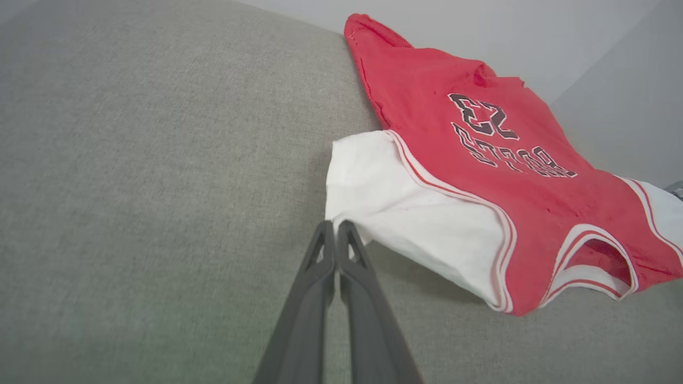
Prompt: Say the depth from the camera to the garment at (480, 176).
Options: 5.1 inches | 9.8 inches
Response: 9.8 inches

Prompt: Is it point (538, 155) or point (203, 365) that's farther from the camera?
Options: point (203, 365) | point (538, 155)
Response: point (538, 155)

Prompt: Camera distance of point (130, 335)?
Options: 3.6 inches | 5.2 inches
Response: 5.2 inches

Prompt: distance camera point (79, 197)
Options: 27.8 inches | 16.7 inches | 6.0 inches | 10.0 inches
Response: 6.0 inches

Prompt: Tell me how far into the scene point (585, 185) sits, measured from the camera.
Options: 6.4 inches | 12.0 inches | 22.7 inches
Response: 12.0 inches

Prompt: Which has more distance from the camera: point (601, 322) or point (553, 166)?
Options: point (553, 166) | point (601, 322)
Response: point (553, 166)

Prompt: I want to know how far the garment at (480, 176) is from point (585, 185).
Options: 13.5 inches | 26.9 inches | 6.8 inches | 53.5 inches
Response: 6.8 inches

